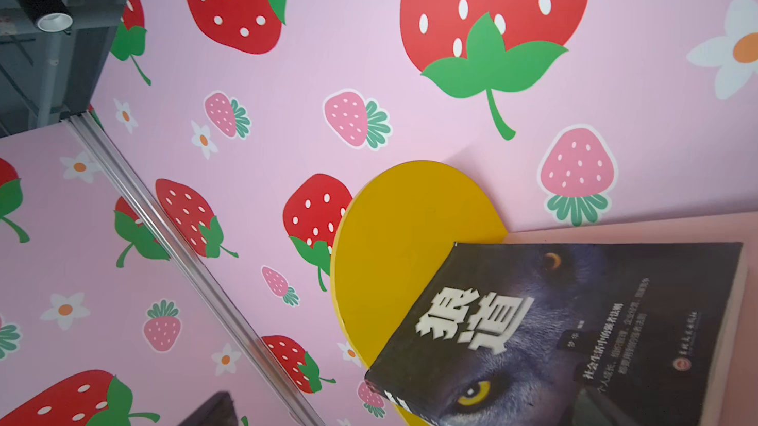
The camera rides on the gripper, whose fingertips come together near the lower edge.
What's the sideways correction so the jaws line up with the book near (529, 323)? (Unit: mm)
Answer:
Right 80 millimeters
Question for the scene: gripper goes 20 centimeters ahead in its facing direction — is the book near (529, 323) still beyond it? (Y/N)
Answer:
N
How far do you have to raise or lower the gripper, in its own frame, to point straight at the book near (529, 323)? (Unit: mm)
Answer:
Down 69 millimeters
